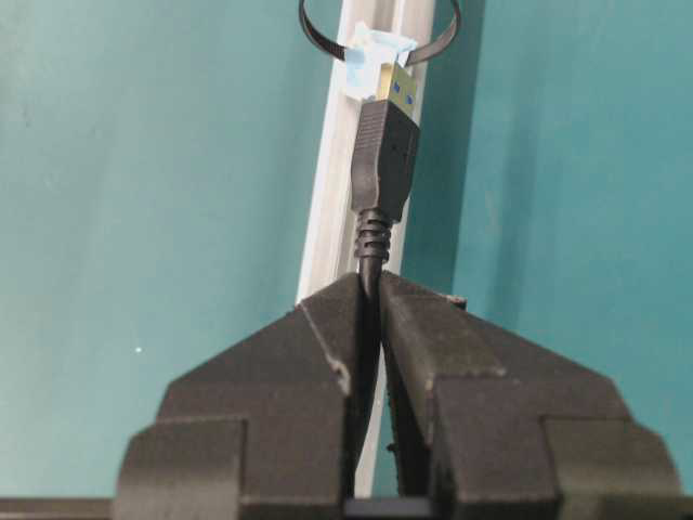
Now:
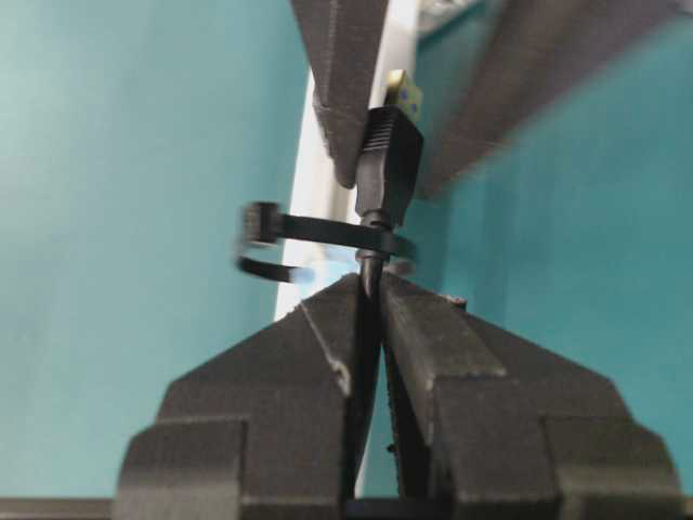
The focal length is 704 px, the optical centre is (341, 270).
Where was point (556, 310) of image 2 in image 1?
[573, 122]
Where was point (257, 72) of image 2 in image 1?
out of view
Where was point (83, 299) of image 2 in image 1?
[149, 101]
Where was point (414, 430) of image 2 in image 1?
on the gripper
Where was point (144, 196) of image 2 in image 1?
[203, 15]
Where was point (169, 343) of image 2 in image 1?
[225, 141]
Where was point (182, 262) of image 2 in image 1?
[237, 72]
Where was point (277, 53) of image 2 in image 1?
out of view
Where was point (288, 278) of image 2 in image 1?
[340, 53]
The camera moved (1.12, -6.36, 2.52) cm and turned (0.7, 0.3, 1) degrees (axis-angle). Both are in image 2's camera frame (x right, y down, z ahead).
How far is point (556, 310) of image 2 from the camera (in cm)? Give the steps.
In image 1: (573, 122)
Lens distortion: small
With the camera's turn undone = (573, 122) rotated by (-0.7, -0.3, -1) degrees = (566, 127)
Disparity in y = 127 − 310 = -183 px
Pixels from centre = 127 − 270 = -143 px
Depth = (focal length × move down − pixels from centre × move ahead) / disparity = (704 × (-6.36) − (-143) × 2.52) / (-183) = (-4477.44 − (-360.36)) / (-183) = -4117.08 / (-183) = 22.5 cm
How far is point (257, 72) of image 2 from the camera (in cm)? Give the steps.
In image 1: out of view, so can't triangulate
Depth ≈ 23.8 cm
